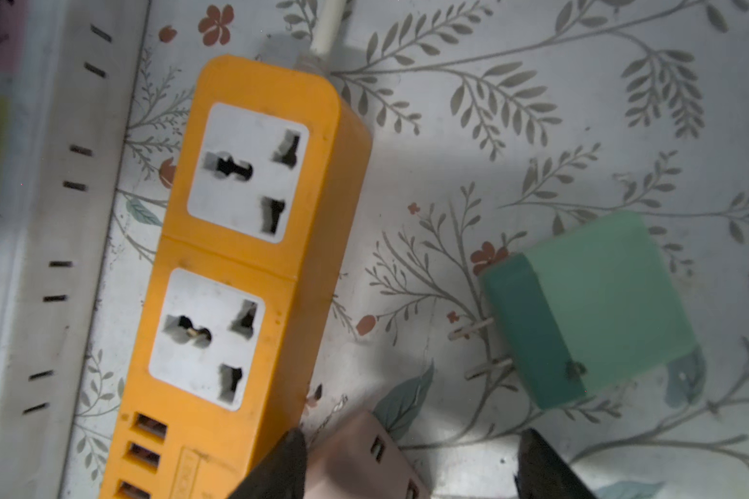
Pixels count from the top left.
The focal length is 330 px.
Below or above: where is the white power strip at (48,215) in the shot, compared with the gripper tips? Above
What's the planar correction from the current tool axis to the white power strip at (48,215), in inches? Left 5.4 in, up 1.9 in
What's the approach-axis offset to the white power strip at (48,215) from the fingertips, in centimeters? 5.1 cm
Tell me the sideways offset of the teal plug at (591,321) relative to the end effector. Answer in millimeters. Right 47 mm
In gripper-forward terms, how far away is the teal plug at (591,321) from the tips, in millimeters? 10 mm
